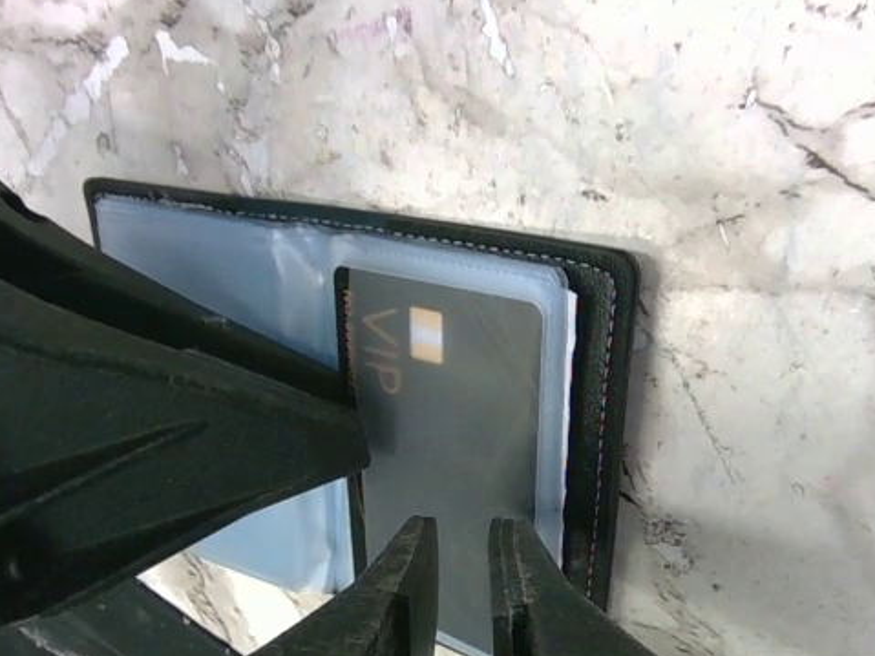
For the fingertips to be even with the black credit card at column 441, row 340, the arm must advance 41 mm.
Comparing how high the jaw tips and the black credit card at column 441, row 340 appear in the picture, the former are lower.
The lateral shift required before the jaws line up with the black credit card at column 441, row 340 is 6 mm left.
